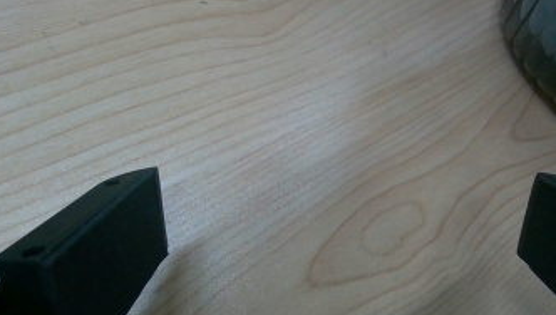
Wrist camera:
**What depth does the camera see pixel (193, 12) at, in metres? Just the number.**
0.160

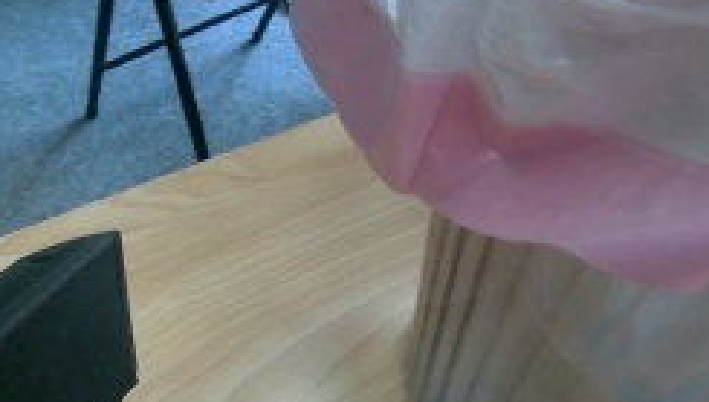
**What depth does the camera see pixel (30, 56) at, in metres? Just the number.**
1.369

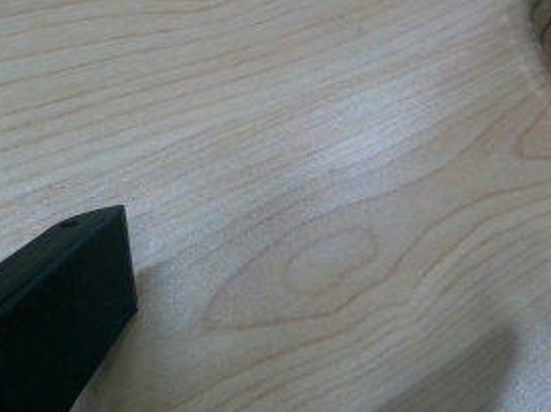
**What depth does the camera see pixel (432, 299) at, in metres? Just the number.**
0.100

